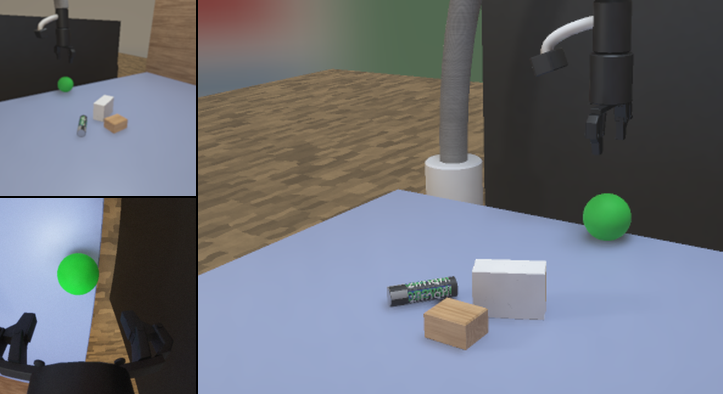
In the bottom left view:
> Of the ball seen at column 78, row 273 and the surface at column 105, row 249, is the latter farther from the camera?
yes
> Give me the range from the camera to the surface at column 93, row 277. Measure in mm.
161
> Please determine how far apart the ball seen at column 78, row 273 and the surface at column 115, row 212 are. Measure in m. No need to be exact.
0.84
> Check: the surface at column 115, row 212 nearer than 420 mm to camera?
no
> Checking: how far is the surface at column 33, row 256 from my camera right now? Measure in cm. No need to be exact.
18
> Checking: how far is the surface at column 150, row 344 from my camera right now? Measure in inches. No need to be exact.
19
